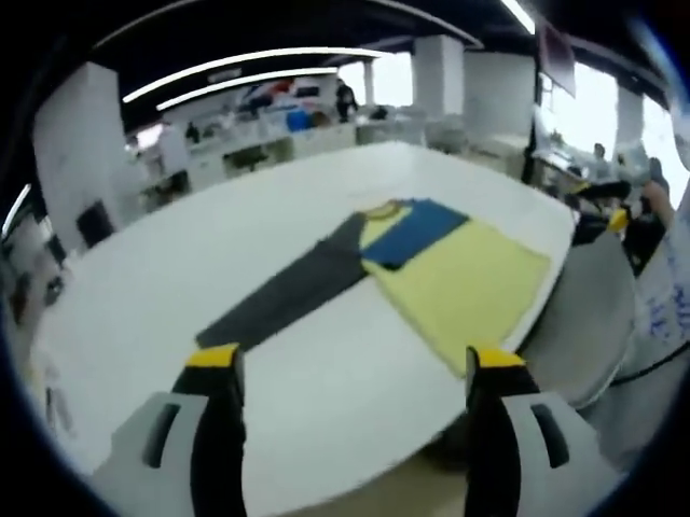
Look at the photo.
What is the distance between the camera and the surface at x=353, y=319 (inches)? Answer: The camera is 13.1 in from the surface at x=353, y=319.
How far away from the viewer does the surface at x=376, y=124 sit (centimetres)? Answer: 257.4 cm, roughly.
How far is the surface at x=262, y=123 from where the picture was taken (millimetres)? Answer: Maybe 2047 mm.
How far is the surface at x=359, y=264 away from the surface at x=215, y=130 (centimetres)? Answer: Roughly 630.1 cm in a straight line.
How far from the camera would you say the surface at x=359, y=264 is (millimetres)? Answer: That's 427 mm.
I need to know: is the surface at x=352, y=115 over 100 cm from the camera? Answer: Yes.
